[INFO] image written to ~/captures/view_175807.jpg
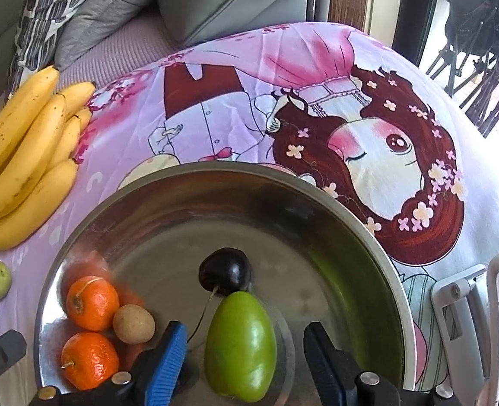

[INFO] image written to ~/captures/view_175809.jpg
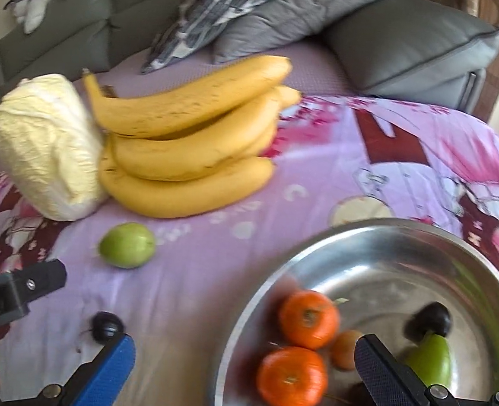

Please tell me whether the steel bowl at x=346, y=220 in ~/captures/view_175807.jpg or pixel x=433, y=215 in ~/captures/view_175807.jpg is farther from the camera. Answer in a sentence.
Pixel x=433, y=215 in ~/captures/view_175807.jpg is the more distant one.
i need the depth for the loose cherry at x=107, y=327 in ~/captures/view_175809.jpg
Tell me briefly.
Looks like 16.5 cm.
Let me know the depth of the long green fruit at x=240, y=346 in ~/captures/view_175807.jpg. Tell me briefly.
Around 11.4 cm.
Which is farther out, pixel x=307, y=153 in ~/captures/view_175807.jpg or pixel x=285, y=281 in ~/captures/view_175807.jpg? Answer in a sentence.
Pixel x=307, y=153 in ~/captures/view_175807.jpg is the more distant one.
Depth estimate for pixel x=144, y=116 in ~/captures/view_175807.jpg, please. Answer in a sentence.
That's 25.0 cm.
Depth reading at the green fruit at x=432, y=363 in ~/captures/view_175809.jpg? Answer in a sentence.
It's about 10.6 cm away.
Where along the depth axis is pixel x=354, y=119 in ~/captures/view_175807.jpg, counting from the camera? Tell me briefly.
About 20.3 cm.
